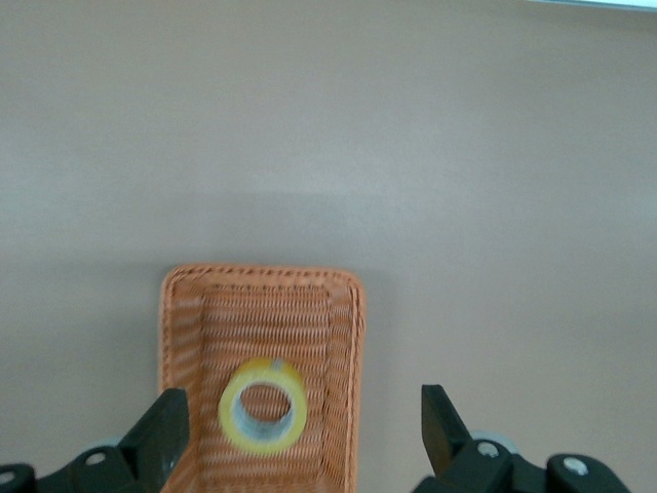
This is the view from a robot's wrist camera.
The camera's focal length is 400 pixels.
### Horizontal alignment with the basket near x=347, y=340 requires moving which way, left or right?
right

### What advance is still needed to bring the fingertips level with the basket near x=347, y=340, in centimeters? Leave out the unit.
32.1

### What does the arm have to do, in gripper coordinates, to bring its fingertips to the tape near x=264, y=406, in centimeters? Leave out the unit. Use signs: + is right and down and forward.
(-7.7, 20.0, 35.9)

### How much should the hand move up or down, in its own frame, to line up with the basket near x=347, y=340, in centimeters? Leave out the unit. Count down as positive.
9.3

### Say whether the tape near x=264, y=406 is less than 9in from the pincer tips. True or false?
false

